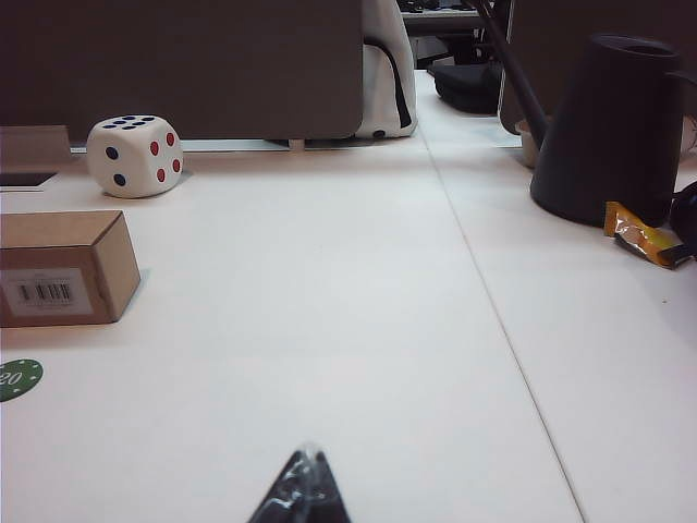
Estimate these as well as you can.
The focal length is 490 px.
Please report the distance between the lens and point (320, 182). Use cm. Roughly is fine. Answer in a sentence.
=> The camera's distance to point (320, 182) comes out to 64 cm.
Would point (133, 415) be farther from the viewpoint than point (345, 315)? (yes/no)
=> No.
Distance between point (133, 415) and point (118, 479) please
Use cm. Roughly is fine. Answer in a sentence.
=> From point (133, 415) to point (118, 479) it is 5 cm.
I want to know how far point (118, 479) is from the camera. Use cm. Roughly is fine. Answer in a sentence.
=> Point (118, 479) sits 26 cm from the camera.
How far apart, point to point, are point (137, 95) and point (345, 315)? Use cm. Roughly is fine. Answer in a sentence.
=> Point (137, 95) and point (345, 315) are 51 cm apart.
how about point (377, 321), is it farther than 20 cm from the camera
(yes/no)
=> Yes.
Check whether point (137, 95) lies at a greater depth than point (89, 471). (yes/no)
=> Yes.
